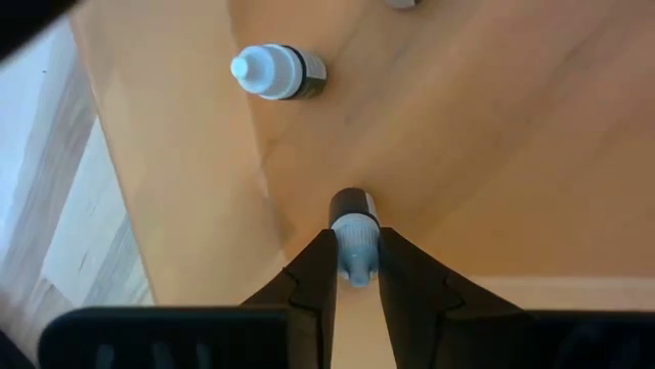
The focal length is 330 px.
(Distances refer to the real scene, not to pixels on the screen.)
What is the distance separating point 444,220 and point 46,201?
0.272 metres

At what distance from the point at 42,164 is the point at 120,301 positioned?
11.0 cm

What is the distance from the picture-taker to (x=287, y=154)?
6.16 inches

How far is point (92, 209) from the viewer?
0.221 metres

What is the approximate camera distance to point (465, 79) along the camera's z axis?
122mm

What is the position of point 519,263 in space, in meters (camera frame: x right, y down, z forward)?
(0.076, 0.031, 0.132)

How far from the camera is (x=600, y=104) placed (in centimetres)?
11.0

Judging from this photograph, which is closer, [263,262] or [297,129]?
[297,129]

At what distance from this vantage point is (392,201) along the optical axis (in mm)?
144

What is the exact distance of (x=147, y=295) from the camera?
22.4 cm

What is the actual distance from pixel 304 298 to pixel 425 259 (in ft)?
0.109

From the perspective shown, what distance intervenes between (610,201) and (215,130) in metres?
0.169

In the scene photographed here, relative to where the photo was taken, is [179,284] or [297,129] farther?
[179,284]

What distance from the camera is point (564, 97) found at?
113mm

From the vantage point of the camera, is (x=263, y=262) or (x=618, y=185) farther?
(x=263, y=262)

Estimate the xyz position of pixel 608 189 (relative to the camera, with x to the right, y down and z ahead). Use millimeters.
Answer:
(98, 0, 115)

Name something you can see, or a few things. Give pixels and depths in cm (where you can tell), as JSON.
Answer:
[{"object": "small pale-capped food coloring bottle", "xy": [354, 231], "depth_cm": 10.6}, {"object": "translucent orange plastic tray", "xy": [491, 144], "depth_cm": 12.5}, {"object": "dark band", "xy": [297, 72]}]

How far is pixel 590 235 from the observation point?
121 mm
